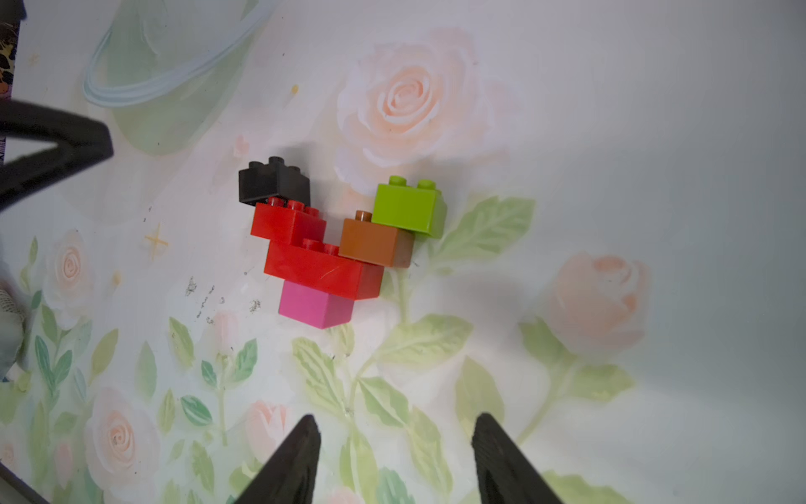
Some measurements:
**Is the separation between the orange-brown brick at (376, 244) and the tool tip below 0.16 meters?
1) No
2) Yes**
2) Yes

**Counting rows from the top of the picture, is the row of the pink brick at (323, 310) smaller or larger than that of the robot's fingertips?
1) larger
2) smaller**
2) smaller

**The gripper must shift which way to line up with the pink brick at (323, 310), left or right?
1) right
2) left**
2) left

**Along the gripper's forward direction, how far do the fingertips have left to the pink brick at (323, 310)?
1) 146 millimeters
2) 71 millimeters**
2) 71 millimeters

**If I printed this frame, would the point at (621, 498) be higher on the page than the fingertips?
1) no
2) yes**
1) no

